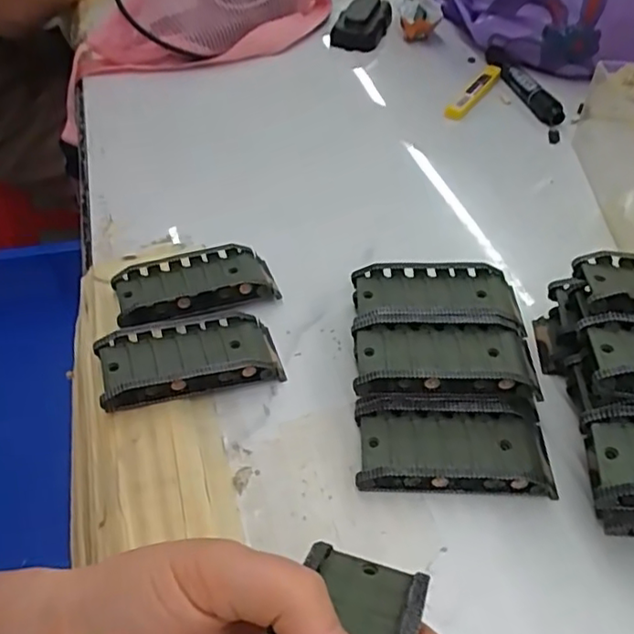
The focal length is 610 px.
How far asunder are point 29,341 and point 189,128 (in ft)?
1.011

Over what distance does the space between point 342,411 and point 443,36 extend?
1.717 ft

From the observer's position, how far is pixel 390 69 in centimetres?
70.2

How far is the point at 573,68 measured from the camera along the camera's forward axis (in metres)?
0.601

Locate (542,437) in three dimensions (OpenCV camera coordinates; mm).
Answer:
(120, 64, 324)

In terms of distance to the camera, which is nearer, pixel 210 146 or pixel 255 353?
pixel 255 353

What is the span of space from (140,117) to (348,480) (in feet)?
1.790

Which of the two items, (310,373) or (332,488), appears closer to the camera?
(332,488)

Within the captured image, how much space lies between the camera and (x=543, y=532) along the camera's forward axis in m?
0.291

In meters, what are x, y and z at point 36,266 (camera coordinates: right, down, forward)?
(-0.299, -0.054, 0.651)

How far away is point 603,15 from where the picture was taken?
55.7cm

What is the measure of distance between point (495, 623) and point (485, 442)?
8.2cm

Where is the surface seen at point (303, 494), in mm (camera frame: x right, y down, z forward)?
(-7, 87, 300)

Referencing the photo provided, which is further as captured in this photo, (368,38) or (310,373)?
(368,38)

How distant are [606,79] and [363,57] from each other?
273 mm

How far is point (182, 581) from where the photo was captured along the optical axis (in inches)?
7.23

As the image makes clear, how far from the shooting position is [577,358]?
32.4 cm

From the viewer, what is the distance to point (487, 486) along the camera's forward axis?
0.293 metres

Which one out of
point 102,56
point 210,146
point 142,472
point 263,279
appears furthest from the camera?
point 210,146

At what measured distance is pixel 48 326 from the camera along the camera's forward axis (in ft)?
2.277

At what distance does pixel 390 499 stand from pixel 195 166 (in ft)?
1.950

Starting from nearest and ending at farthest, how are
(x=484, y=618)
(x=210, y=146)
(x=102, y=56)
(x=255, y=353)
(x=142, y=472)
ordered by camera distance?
(x=484, y=618) < (x=142, y=472) < (x=255, y=353) < (x=102, y=56) < (x=210, y=146)

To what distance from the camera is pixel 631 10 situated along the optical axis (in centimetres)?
56.2
